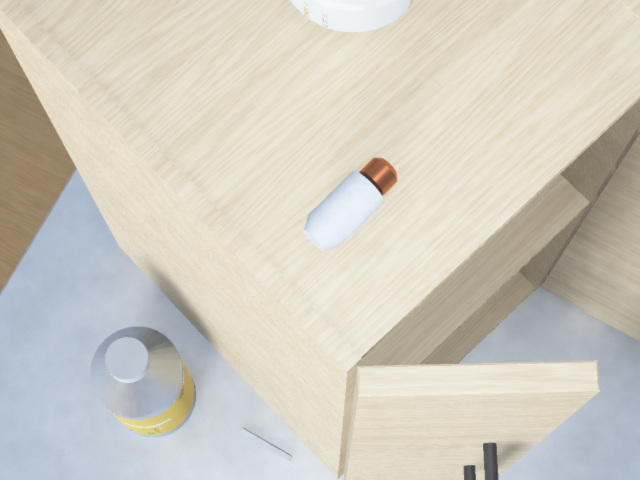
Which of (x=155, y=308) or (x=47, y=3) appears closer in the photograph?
(x=47, y=3)

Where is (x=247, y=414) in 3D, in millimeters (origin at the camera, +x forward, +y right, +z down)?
(1128, -58, 141)

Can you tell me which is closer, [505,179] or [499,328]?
[505,179]

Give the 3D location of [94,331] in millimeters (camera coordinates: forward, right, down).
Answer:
(1146, -185, 75)

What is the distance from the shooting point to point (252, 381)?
1083 millimetres

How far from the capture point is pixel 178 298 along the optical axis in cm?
107.2

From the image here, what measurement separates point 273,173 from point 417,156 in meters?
0.069

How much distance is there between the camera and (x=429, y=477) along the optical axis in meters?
1.001

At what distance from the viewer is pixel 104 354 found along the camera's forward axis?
1.005 m

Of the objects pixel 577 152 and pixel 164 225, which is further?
pixel 164 225

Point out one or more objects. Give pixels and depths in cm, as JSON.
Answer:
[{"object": "plug", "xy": [350, 204], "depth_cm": 63.7}]

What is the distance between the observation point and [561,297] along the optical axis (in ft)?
3.755

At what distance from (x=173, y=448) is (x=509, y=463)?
314 millimetres

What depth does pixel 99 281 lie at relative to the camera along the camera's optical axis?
1.157 m

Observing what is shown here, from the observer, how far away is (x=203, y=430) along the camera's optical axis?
112.4 centimetres

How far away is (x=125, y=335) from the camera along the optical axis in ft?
3.319

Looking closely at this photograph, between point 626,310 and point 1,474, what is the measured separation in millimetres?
511

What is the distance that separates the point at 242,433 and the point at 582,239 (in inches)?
12.58
